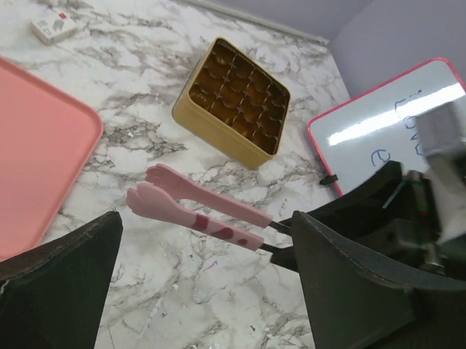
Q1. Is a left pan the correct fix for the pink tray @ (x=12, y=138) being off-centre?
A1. yes

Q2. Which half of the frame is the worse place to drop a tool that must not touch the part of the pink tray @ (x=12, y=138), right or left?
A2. left

